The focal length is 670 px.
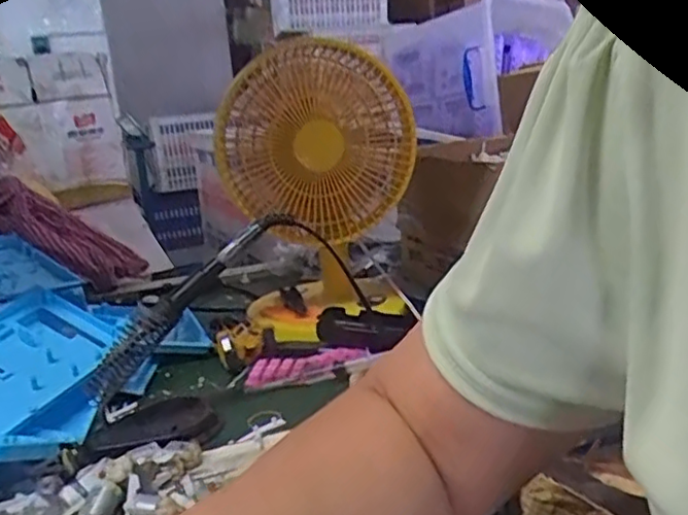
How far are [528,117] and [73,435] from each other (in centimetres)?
47.7

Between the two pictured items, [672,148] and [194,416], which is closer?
[672,148]

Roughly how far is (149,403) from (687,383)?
0.520 m

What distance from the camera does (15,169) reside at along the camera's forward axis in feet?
5.233

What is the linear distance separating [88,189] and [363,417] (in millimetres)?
1762

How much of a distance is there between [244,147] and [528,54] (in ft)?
5.653

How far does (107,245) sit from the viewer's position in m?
1.069

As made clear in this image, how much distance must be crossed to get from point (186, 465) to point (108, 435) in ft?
0.329

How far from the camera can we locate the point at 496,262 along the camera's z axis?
272 mm

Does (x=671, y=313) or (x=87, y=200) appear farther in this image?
(x=87, y=200)

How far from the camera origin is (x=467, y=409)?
32.6 centimetres

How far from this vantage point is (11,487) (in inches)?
20.63

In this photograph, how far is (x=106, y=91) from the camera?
2107mm

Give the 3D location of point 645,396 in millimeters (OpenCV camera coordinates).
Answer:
(110, 50, 246)

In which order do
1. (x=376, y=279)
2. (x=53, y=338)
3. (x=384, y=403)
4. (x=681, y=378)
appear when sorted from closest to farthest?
(x=681, y=378)
(x=384, y=403)
(x=53, y=338)
(x=376, y=279)

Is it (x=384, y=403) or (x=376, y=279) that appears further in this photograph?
(x=376, y=279)

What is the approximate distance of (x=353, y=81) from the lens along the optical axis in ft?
2.412

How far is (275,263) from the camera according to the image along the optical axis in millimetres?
1069

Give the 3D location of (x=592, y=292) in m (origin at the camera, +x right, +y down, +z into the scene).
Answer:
(0.094, 0.013, 0.256)

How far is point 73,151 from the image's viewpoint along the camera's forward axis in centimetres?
181.9

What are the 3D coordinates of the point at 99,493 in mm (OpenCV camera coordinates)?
(-158, 152, 435)

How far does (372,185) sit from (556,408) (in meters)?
0.515

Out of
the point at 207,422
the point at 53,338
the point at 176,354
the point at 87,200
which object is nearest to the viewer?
the point at 207,422
